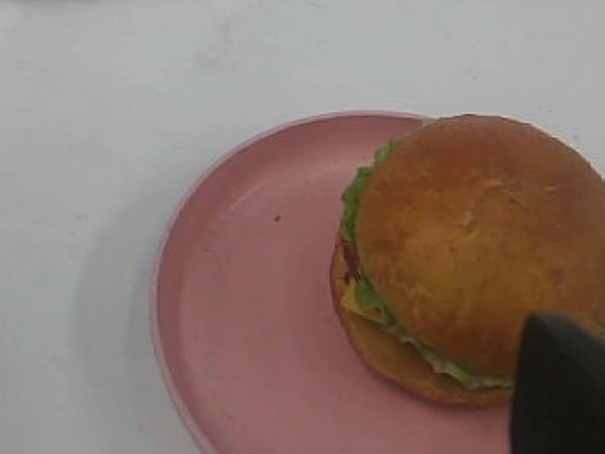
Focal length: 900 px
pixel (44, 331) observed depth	391 millimetres
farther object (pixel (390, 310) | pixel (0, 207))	Pixel (0, 207)
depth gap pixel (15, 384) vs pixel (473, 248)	59 millimetres
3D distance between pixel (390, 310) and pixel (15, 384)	159 millimetres
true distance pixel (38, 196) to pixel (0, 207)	18 millimetres
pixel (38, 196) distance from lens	433 millimetres
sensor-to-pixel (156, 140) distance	459 millimetres
